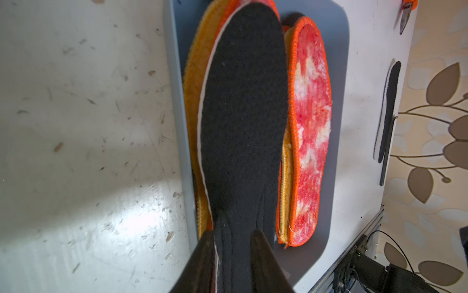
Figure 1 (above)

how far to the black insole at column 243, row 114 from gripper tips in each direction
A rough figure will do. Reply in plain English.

Move the gripper 0 in to the right, 2 in up and 2 in forward.

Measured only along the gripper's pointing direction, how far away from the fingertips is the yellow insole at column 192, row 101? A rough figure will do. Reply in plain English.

Roughly 2 in.

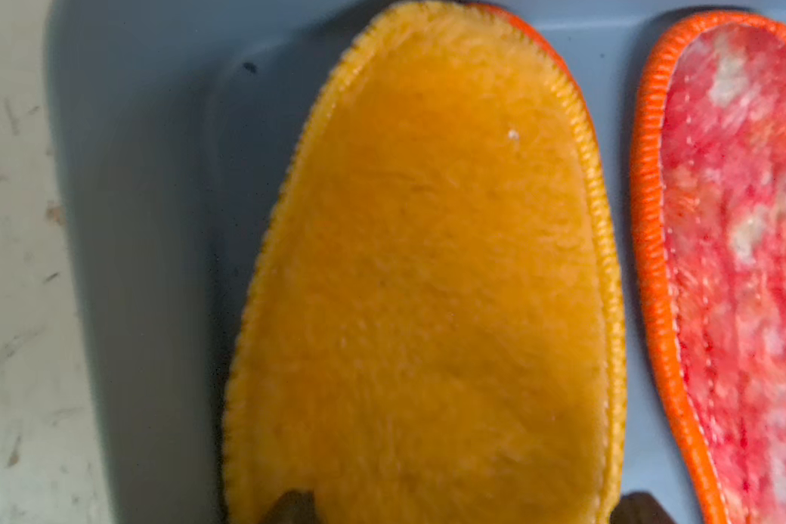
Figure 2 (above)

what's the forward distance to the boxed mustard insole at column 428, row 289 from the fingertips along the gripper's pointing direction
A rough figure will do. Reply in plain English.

I'd say 1 in.

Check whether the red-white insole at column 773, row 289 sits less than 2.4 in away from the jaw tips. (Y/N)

N

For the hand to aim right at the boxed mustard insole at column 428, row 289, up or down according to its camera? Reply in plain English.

Should be up.

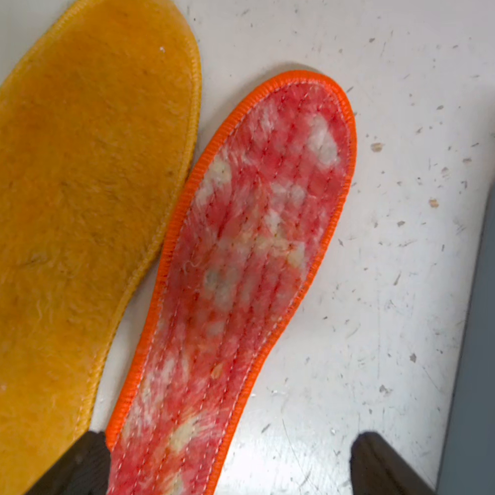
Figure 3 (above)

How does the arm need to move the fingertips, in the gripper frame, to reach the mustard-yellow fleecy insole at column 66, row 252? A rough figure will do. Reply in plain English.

3 in to the left, 1 in up and 2 in forward in the hand's frame.

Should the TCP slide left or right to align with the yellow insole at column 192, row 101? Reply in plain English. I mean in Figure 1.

My answer: left.

